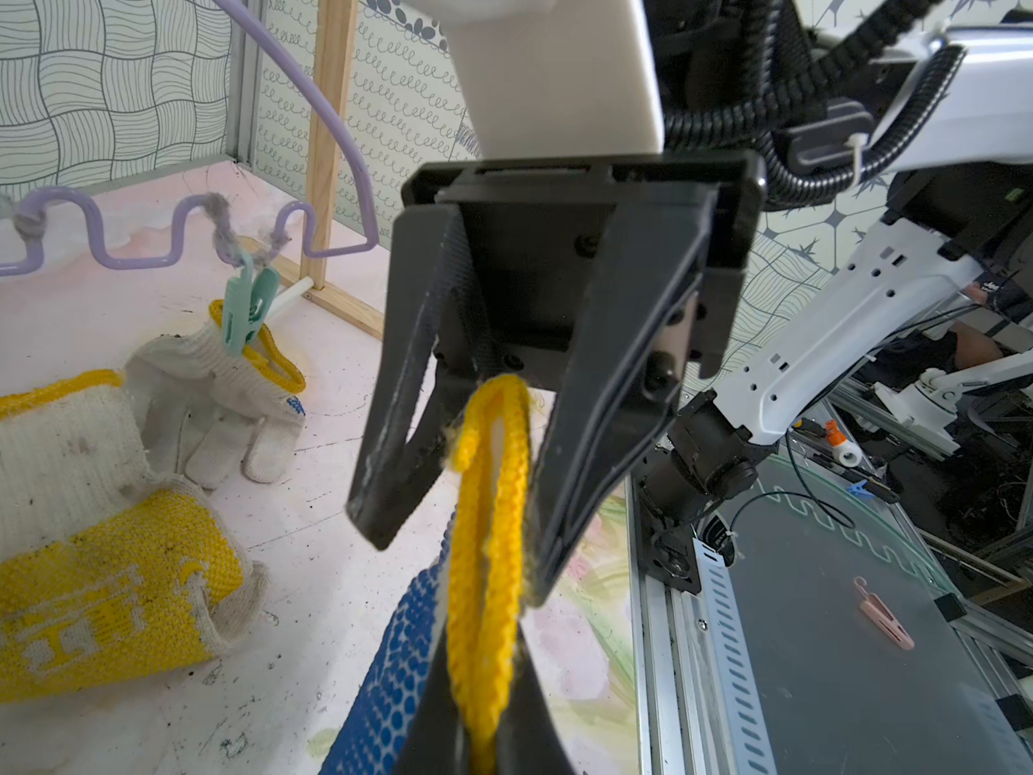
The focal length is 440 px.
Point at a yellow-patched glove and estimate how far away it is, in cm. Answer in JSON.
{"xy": [55, 509], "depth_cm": 19.8}
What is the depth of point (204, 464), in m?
0.34
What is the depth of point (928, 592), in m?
0.64
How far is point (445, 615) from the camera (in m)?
0.07
